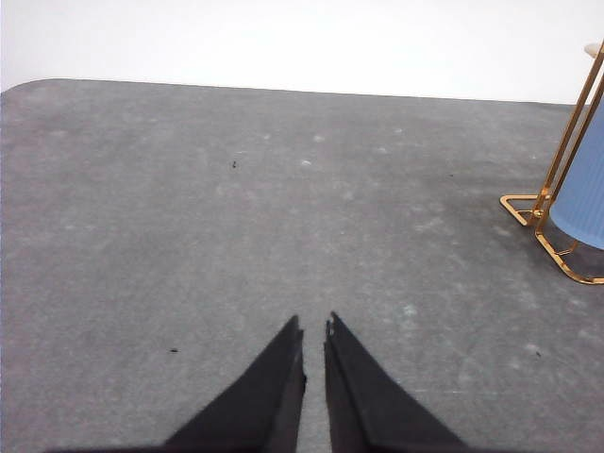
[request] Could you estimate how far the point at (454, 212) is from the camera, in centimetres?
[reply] Around 40.4 cm.
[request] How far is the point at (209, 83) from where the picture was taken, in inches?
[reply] Roughly 27.4 in.
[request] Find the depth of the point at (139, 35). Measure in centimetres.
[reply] Roughly 65.5 cm from the viewpoint.
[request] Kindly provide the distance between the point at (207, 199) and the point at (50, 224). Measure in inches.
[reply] About 4.9 in.
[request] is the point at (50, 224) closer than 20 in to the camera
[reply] Yes
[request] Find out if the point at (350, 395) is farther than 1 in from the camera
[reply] Yes
